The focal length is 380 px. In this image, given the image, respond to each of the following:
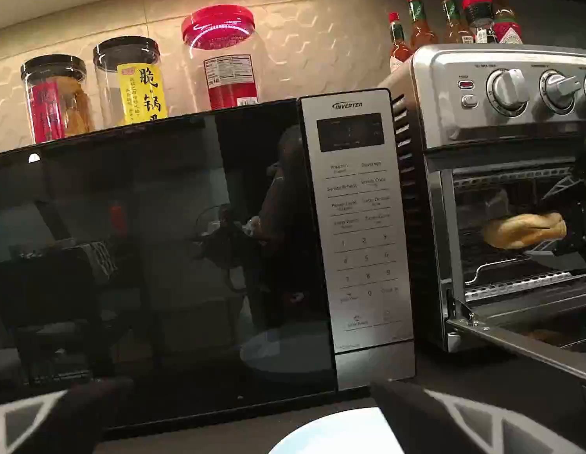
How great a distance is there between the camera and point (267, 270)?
360mm

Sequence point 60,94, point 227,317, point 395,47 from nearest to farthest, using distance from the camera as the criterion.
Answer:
point 227,317 < point 60,94 < point 395,47

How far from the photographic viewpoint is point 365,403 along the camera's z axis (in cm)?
36.6

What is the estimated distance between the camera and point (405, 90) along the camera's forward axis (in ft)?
1.39

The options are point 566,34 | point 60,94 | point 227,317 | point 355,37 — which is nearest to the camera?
point 227,317

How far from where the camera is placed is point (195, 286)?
350 mm

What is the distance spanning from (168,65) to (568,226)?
68.4 centimetres

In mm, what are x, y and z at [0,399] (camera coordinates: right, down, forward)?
(-300, 171, 318)

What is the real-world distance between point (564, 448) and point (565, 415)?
0.33m

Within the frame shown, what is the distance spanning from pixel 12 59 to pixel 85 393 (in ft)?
2.79

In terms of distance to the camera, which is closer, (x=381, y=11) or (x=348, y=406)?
(x=348, y=406)

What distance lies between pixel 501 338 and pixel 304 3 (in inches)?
27.42

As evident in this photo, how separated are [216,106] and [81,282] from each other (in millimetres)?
357

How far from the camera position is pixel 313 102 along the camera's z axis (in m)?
0.36

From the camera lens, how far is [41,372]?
0.33 metres

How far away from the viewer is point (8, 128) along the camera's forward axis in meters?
0.67

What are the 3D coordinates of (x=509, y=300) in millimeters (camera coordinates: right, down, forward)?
(249, 79, 428)

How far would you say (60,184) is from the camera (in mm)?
325

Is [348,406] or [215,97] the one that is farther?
[215,97]

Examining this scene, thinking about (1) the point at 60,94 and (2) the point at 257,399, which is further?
(1) the point at 60,94

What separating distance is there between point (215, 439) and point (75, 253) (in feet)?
0.73

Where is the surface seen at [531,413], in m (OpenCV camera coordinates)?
(0.218, 0.161, 0.313)

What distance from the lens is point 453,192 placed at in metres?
0.41
